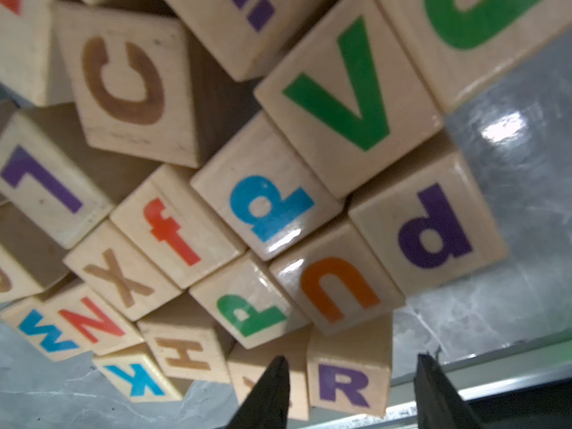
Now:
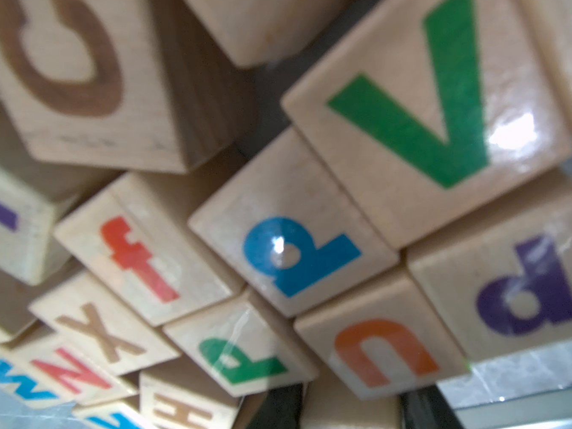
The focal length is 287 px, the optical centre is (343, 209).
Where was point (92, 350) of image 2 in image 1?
[112, 296]
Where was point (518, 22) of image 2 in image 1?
[394, 41]
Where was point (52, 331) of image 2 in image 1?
[80, 282]
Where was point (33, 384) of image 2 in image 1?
[58, 334]
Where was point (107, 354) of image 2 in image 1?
[123, 299]
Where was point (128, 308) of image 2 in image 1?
[141, 257]
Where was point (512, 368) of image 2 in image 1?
[462, 329]
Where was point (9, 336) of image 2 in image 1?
[42, 288]
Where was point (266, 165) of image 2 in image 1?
[245, 137]
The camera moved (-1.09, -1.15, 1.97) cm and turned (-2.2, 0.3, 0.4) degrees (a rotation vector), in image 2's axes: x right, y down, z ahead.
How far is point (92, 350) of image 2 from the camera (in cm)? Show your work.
Match in image 1: (112, 296)
Lens distortion: small, but non-square pixels can throw off triangulation
Estimated depth ~ 7.9 cm
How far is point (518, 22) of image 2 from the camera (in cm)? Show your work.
Match in image 1: (394, 41)
Lens distortion: small, but non-square pixels can throw off triangulation
Estimated depth ~ 3.2 cm
